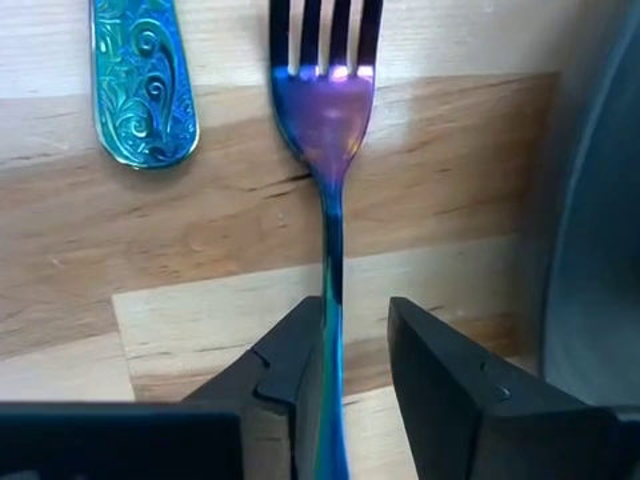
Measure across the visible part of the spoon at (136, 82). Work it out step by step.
True span ≈ 1.9 cm
Edge pixels: (92, 86), (190, 79)
Span in pixels = sqrt((190 - 92)^2 + (86 - 79)^2) = 98 px
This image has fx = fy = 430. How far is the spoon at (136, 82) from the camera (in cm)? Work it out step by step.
Depth = focal length * true span / span in pixels = 430 * 1.9 / 98 = 8.3 cm
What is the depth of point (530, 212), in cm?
12.3
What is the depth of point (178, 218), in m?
0.098
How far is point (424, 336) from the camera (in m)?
0.080
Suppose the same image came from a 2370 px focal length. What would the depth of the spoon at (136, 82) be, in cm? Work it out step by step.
Depth = focal length * true span / span in pixels = 2370 * 1.9 / 98 = 45.9 cm
